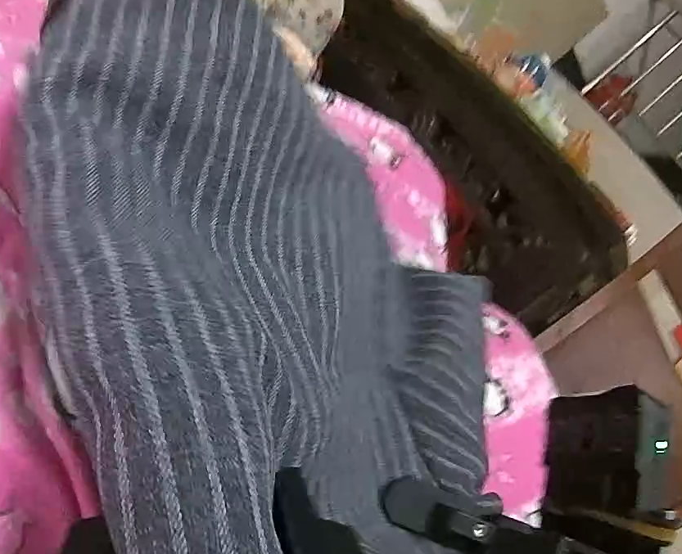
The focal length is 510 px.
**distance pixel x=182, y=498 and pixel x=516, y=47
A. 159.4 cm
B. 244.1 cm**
A.

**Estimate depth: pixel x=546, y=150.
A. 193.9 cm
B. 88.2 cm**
B.

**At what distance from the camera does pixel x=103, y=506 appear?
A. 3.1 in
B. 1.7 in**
A.

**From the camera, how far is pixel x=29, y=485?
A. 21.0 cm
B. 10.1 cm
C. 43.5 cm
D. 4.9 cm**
B.

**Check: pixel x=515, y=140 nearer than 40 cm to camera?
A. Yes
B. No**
B.

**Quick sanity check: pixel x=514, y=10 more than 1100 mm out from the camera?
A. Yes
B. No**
A.

